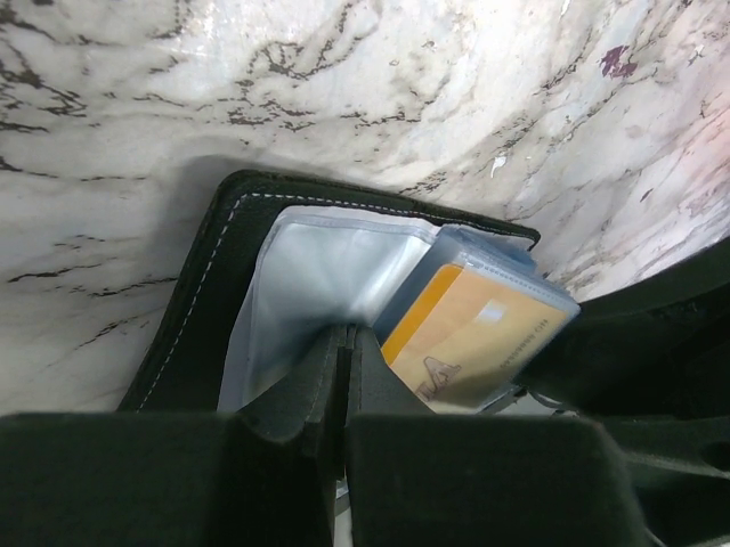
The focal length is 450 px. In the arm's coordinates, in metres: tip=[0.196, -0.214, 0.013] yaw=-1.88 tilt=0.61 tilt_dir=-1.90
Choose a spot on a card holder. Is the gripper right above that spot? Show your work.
Card holder: pixel (178, 376)
Spot straight below the gripper: (340, 324)
Error right in the picture ≈ -0.049 m
Error up in the picture ≈ 0.029 m (as if seen from straight overhead; perspective puts the point's pixel below the landing spot)
Picture right, in the arm's axes = (cos(yaw), sin(yaw)) = (cos(-1.88), sin(-1.88)) = (-0.304, -0.953)
Picture up, in the arm's axes = (-sin(yaw), cos(yaw)) = (0.953, -0.304)
Move = error right × picture right + error up × picture up = -0.049 × (-0.304, -0.953) + 0.029 × (0.953, -0.304) = (0.043, 0.038) m
New position = tip + move = (0.196, -0.214) + (0.043, 0.038) = (0.239, -0.176) m
Distance to move = √(0.043² + 0.038²) = 0.057 m
Lined up (within 0.02 m)? 0.057 ≥ 0.02, so no
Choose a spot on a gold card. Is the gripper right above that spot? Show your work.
Gold card: pixel (470, 331)
Spot straight below the gripper: (340, 324)
Error right in the picture ≈ 0.035 m
Error up in the picture ≈ 0.000 m
Picture right, in the arm's axes = (cos(yaw), sin(yaw)) = (cos(-1.88), sin(-1.88)) = (-0.304, -0.953)
Picture up, in the arm's axes = (-sin(yaw), cos(yaw)) = (0.953, -0.304)
Move = error right × picture right + error up × picture up = 0.035 × (-0.304, -0.953) + 0.000 × (0.953, -0.304) = (-0.011, -0.033) m
New position = tip + move = (0.196, -0.214) + (-0.011, -0.033) = (0.185, -0.247) m
Distance to move = √((-0.011)² + (-0.033)²) = 0.035 m
Lined up (within 0.02 m)? 0.035 ≥ 0.02, so no
